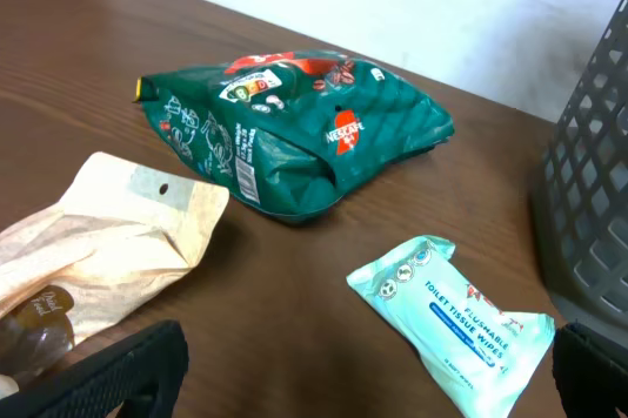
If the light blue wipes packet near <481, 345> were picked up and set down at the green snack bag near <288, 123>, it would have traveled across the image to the left.
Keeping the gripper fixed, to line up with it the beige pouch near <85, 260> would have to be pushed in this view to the right.
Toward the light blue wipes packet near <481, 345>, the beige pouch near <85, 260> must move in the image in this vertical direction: down.
